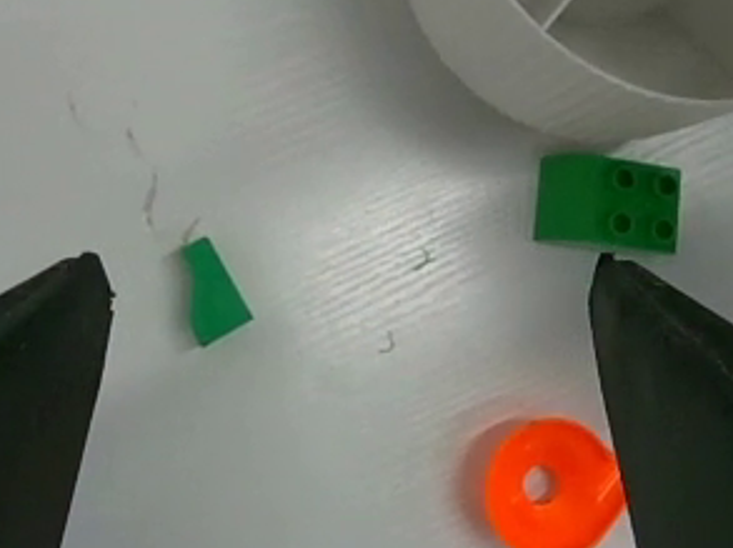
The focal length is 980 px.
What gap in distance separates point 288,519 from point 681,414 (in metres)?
0.25

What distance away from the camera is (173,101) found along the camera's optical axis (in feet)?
1.11

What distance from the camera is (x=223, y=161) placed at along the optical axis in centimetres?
34.0

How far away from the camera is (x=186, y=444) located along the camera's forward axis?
333mm

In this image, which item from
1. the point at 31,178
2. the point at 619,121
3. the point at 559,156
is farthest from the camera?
the point at 559,156

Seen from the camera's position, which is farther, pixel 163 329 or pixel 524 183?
pixel 524 183

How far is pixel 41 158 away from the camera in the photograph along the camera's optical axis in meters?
0.33

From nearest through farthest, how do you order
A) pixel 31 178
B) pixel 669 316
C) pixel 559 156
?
pixel 669 316, pixel 31 178, pixel 559 156

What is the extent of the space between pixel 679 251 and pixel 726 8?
9.4 cm

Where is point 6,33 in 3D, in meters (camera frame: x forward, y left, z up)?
(0.328, 0.122, 0.082)

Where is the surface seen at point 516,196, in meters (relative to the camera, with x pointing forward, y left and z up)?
(0.359, -0.055, 0.029)

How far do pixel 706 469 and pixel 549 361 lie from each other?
260mm

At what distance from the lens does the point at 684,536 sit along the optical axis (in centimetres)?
11.0

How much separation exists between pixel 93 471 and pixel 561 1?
0.22m

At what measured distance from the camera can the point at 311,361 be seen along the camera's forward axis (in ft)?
1.12

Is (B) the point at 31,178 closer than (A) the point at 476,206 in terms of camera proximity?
Yes

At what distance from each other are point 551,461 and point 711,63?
15.5 centimetres

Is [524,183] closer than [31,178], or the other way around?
[31,178]

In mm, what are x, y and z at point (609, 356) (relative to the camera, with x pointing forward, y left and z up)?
(142, -35, -12)

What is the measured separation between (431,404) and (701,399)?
0.822 ft

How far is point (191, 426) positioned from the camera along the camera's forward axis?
0.33 metres

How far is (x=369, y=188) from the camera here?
1.145 ft

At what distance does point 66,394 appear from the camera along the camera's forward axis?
13.6 cm
